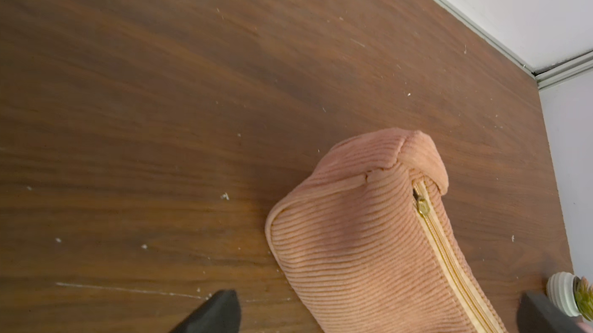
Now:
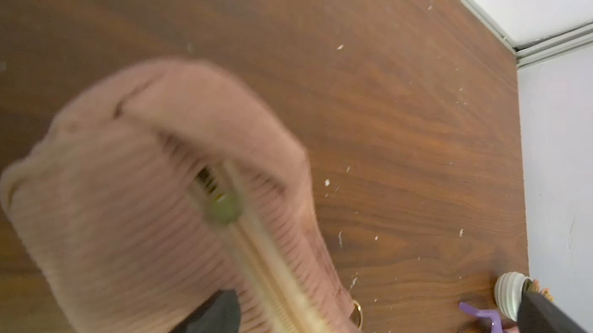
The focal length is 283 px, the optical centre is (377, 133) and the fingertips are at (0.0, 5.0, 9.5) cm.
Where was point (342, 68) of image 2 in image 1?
[413, 110]
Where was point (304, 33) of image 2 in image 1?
[386, 88]
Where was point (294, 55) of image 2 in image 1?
[382, 105]
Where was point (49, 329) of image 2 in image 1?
[276, 303]
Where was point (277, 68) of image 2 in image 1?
[374, 115]
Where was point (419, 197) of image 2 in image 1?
[477, 209]
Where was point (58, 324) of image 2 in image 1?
[282, 299]
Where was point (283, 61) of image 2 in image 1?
[377, 110]
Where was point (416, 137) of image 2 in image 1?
[469, 159]
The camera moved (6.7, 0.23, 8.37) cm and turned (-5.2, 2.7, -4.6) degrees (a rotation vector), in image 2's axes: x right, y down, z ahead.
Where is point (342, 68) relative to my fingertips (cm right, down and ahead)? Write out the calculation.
Match in image 1: (413, 110)
Lens distortion: small
With the camera's turn undone = (413, 110) rotated by (5.2, -2.7, 4.6) degrees = (403, 87)
Parallax in x = 403 - 342 = 61 px
Pixels from centre = 403 - 377 = 26 px
Depth = (focal length * move right - pixels from centre * move ahead) / parallax = (283 * 6.7 - 26 * 8.37) / 61 = (1896.1 - 217.62) / 61 = 1678.48 / 61 = 27.5 cm
Right of the camera: about -3.4 cm
Down from the camera: about -5.9 cm
Offset = (right, down, depth) - fingertips = (-3.4, -5.9, 27.5) - (0.0, 5.0, 9.5) = (-3.4, -10.9, 18.0) cm
Between the fingers? no
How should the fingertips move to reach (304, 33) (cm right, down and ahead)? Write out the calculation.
Match in image 1: (386, 88)
Lens distortion: small
With the camera's turn undone = (386, 88) rotated by (5.2, -2.7, 4.6) degrees = (377, 62)
Parallax in x = 377 - 304 = 73 px
Pixels from centre = 377 - 377 = 0 px
Depth = (focal length * move right - pixels from centre * move ahead) / parallax = (283 * 6.7 - 0 * 8.37) / 73 = (1896.1 - 0) / 73 = 1896.1 / 73 = 26.0 cm
Right of the camera: about -6.8 cm
Down from the camera: about -8.6 cm
Offset = (right, down, depth) - fingertips = (-6.8, -8.6, 26.0) - (0.0, 5.0, 9.5) = (-6.8, -13.6, 16.5) cm
Between the fingers? no
